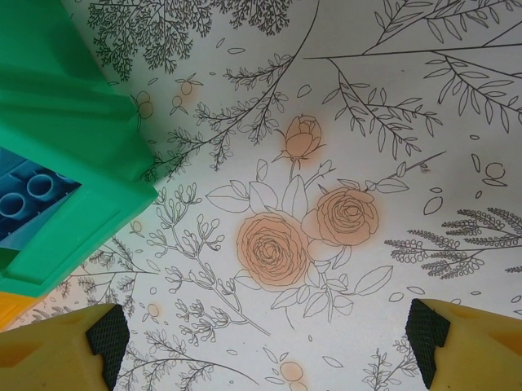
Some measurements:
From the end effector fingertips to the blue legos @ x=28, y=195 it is 150 mm.
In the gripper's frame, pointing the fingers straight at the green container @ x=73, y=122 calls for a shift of 83 mm to the left and 42 mm up.
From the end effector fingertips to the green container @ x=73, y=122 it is 115 mm.
